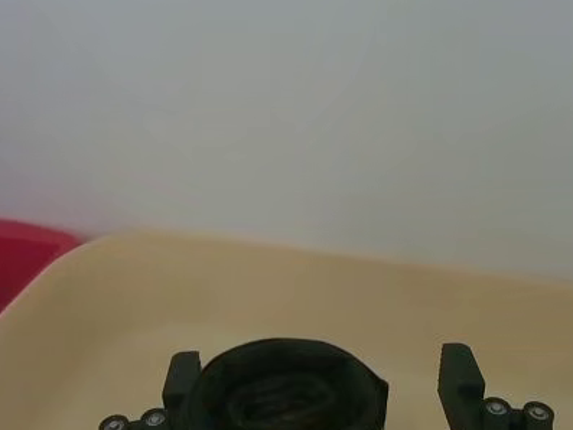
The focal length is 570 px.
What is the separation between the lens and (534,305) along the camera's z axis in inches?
11.04

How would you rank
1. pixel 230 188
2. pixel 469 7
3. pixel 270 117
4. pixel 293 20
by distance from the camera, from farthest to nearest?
1. pixel 230 188
2. pixel 270 117
3. pixel 293 20
4. pixel 469 7

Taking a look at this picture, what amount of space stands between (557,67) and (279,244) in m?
0.165

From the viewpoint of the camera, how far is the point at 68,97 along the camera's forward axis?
316 millimetres

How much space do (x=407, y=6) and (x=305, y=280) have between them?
0.157 meters

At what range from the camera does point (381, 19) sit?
0.231m

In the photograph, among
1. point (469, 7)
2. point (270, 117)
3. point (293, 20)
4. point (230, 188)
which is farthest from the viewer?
point (230, 188)

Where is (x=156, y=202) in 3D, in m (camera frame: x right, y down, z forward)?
(-0.078, -0.007, 0.344)

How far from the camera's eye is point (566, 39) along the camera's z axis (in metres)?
0.211

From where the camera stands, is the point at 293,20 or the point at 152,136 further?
the point at 152,136

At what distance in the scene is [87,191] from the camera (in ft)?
1.171

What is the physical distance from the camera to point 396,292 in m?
0.306

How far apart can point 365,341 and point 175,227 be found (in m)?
0.135

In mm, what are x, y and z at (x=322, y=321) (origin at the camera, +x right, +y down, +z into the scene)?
(21, 63, 331)

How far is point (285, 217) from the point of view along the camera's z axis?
31.5cm

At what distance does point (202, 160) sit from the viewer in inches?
12.28

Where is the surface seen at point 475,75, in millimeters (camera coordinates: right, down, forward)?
(77, -57, 232)

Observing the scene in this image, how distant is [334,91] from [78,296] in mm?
185

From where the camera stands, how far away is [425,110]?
24.9 cm

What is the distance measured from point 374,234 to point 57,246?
0.191 meters

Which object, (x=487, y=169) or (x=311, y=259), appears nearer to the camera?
(x=487, y=169)

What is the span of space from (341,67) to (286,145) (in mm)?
53
